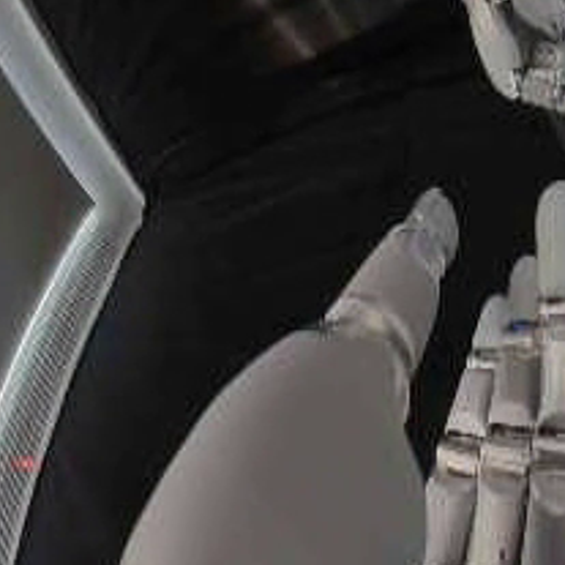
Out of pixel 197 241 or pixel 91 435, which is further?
pixel 197 241

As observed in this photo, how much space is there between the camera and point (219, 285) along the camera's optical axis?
117.0cm

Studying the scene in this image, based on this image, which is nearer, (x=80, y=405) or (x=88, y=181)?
(x=80, y=405)

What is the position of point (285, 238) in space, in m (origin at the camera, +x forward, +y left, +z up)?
(1.140, -0.007, 0.105)

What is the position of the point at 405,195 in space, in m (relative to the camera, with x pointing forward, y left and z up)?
(1.006, -0.332, 0.203)

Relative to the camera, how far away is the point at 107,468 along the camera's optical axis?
3.178ft

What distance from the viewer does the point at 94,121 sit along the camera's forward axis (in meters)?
1.616

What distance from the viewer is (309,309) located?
3.014 feet

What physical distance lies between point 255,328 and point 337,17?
0.935 meters

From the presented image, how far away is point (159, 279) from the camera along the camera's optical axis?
4.537ft

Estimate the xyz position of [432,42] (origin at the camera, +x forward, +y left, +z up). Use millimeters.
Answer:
(1211, -494, 722)

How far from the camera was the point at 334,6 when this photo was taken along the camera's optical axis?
48.67 inches

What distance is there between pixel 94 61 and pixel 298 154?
100.2 centimetres

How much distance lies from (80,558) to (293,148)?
1.302 m

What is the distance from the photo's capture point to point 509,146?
3.083ft

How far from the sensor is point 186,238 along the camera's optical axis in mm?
1454

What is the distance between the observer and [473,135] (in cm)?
104.3

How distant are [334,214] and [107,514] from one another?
914 millimetres

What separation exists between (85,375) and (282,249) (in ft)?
2.651

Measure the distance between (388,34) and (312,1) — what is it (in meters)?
0.286
